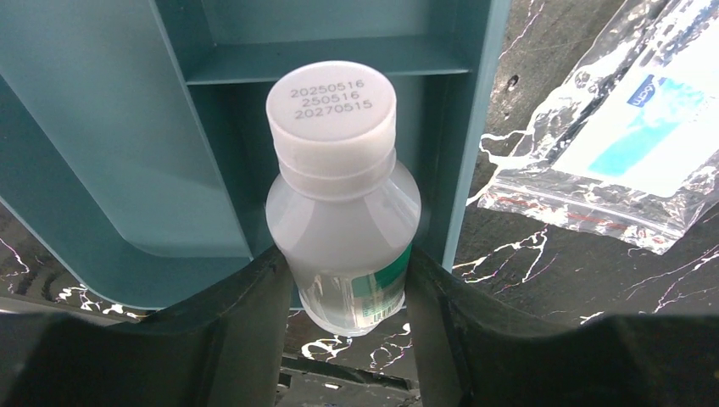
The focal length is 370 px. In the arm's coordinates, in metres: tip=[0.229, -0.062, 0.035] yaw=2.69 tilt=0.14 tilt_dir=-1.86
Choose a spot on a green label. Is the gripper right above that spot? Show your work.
Green label: at (368, 284)
Where the gripper would land: (346, 250)
Gap right in the image ≈ 0.007 m
Gap up in the image ≈ 0.019 m (measured parallel to the ground, though from here the point appears below the landing spot)
Image right, in the arm's axes = (cos(yaw), sin(yaw)) = (cos(2.69), sin(2.69)) = (-0.900, 0.436)
Image up, in the arm's axes = (-sin(yaw), cos(yaw)) = (-0.436, -0.900)
Move = gap right × image right + gap up × image up = 0.007 × (-0.900, 0.436) + 0.019 × (-0.436, -0.900) = (-0.015, -0.014) m
Goal = tip + move = (0.229, -0.062) + (-0.015, -0.014) = (0.214, -0.076) m
Distance to move = √((-0.015)² + (-0.014)²) = 0.021 m
Lined up (within 0.02 m)? 0.021 ≥ 0.02, so no
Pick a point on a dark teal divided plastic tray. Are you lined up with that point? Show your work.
Dark teal divided plastic tray: at (138, 161)
Where the gripper would land: (346, 250)
Gap right in the image ≈ -0.083 m
Gap up in the image ≈ 0.030 m
Image right, in the arm's axes = (cos(yaw), sin(yaw)) = (cos(2.69), sin(2.69)) = (-0.900, 0.436)
Image up, in the arm's axes = (-sin(yaw), cos(yaw)) = (-0.436, -0.900)
Move = gap right × image right + gap up × image up = -0.083 × (-0.900, 0.436) + 0.030 × (-0.436, -0.900) = (0.062, -0.063) m
Goal = tip + move = (0.229, -0.062) + (0.062, -0.063) = (0.291, -0.125) m
Distance to move = √(0.062² + (-0.063)²) = 0.088 m
Lined up (within 0.02 m)? 0.088 ≥ 0.02, so no
